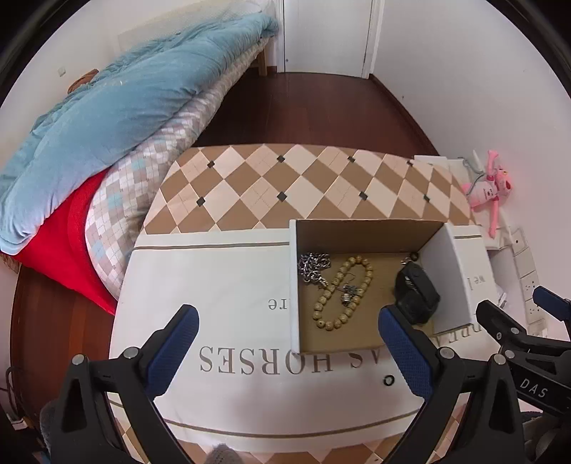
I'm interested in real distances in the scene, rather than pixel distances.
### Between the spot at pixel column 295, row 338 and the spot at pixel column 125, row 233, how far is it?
approximately 0.32 m

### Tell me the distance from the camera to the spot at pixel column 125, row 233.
approximately 0.29 m

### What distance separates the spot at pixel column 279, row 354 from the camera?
approximately 0.21 m

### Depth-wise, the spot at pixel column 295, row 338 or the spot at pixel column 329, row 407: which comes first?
the spot at pixel column 295, row 338

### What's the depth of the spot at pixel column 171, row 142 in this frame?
approximately 0.40 m

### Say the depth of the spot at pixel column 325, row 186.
approximately 0.32 m

